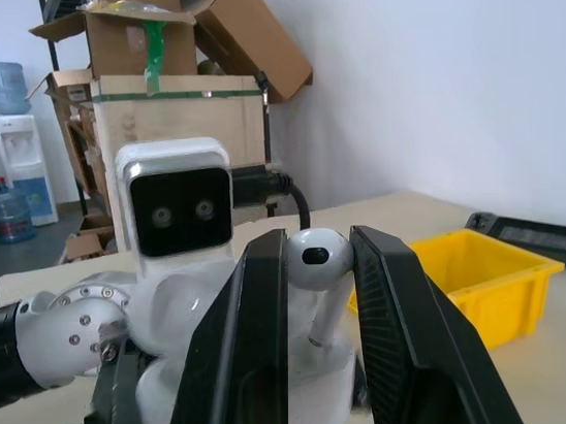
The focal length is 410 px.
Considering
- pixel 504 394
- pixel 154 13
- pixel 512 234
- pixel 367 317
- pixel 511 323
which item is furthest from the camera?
pixel 154 13

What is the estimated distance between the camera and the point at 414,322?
6.3 centimetres

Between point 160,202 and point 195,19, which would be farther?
point 195,19

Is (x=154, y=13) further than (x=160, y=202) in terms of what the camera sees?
Yes

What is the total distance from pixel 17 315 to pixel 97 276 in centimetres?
4.6

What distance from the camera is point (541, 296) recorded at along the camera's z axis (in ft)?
1.285

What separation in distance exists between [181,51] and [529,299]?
0.961m

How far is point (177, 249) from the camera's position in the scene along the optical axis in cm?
17.8

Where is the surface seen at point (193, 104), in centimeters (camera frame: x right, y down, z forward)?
(-22.9, -27.6, 106.4)

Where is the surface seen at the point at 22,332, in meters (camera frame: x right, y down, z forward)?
(-0.146, 0.068, 0.229)

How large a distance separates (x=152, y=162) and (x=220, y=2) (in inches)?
39.36

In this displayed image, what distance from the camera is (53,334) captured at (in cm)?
22.8

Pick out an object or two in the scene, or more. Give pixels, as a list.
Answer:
- water cooler (18, 151)

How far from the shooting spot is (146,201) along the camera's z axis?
0.164 meters

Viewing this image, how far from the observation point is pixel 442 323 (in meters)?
0.063

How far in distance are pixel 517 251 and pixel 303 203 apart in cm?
33.3

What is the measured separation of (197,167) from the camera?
0.167 metres

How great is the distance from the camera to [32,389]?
0.768ft
